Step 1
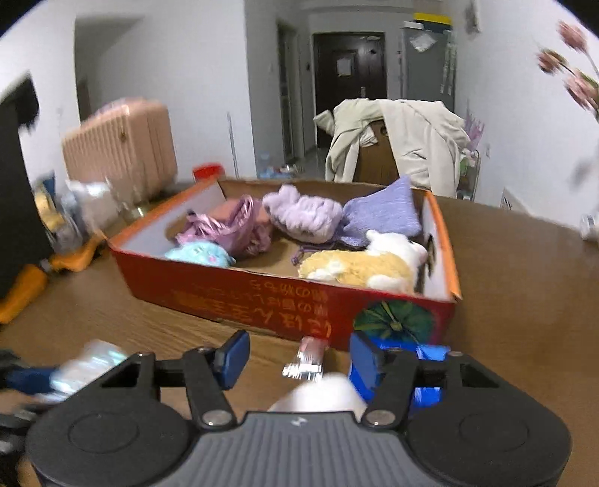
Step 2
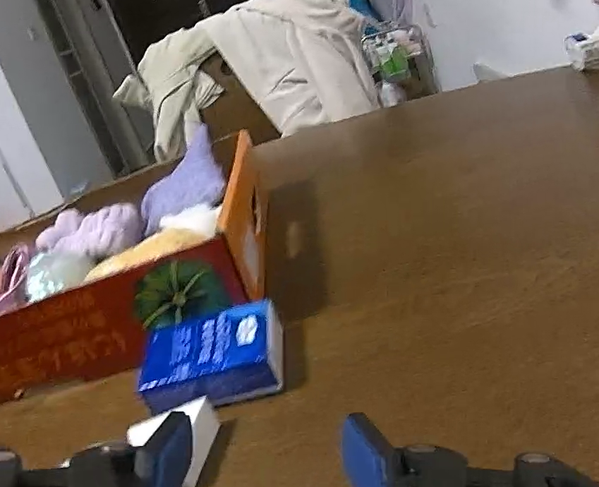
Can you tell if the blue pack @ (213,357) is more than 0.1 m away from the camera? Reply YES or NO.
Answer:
YES.
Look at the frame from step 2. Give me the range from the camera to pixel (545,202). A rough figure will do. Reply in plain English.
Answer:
0.34 m.
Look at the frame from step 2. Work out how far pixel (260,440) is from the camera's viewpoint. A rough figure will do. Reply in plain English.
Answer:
It's 0.24 m away.
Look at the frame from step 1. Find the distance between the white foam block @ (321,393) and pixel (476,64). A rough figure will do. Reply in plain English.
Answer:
That's roughly 2.32 m.
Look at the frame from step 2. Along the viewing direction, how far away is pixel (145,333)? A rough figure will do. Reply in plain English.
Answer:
I'd say 0.31 m.
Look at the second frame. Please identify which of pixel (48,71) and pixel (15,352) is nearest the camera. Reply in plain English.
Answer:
Pixel (15,352), by the look of it.
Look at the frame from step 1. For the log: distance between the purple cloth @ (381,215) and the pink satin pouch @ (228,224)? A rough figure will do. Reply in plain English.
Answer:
Looks like 0.18 m.
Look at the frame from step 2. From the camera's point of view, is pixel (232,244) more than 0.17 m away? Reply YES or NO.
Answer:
YES.
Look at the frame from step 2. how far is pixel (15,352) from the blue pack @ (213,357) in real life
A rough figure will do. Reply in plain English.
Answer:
About 0.15 m.
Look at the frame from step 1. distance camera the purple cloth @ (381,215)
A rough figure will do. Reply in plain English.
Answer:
Somewhere near 0.30 m.
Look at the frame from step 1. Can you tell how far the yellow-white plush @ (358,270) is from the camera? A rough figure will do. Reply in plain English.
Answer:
The depth is 0.22 m.
